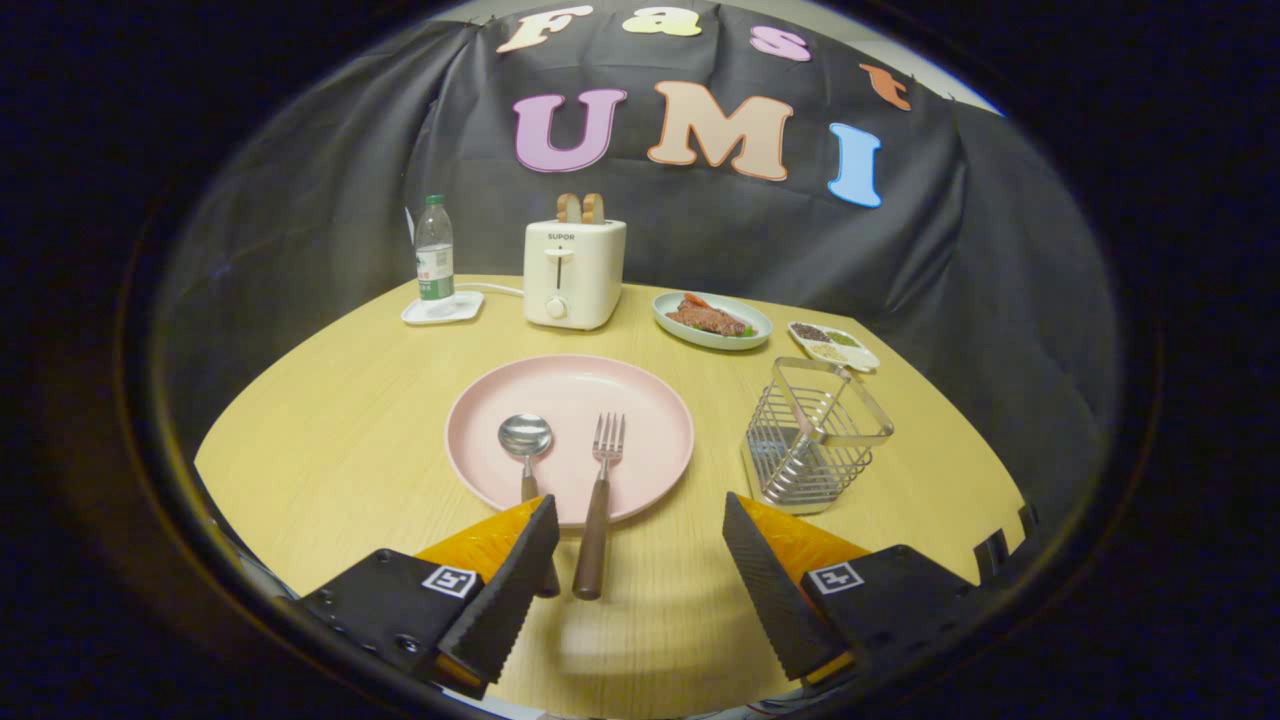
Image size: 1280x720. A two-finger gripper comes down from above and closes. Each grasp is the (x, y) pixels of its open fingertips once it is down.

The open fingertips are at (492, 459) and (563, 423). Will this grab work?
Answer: Yes

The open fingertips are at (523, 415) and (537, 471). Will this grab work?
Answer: No

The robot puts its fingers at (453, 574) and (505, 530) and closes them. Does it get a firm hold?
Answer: No

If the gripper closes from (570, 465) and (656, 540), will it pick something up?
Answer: Yes

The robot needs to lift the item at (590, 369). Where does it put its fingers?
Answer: [[439, 441], [487, 440]]

